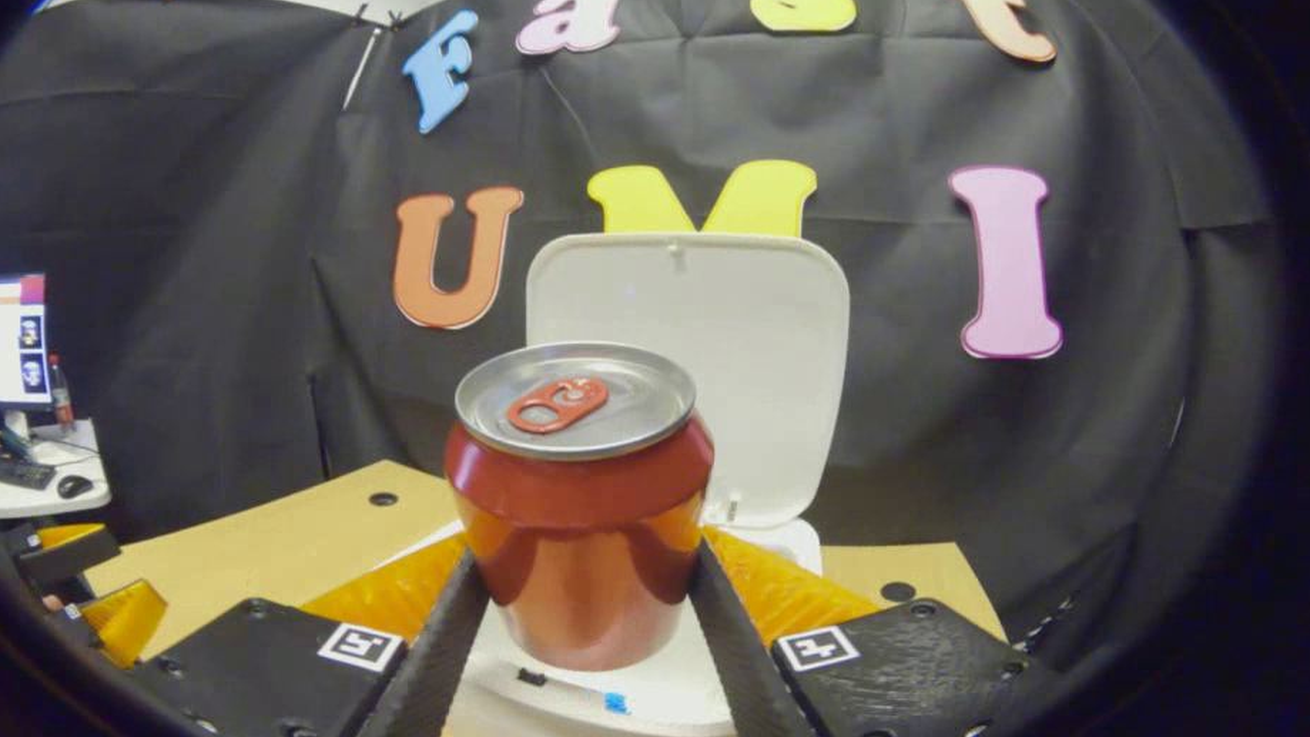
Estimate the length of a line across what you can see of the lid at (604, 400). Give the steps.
Real span ~ 5.3 cm
Opposite edges: (455, 400), (693, 400)
Apparent span = 693 - 455 = 238 px
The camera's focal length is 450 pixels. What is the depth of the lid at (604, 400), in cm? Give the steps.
Depth = focal length * real span / apparent span = 450 * 5.3 / 238 = 10.0 cm
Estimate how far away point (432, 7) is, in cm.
87.5
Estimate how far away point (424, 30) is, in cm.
88.4
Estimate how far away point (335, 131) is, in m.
0.972
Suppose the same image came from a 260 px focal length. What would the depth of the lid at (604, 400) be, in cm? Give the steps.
Depth = focal length * real span / apparent span = 260 * 5.3 / 238 = 5.8 cm
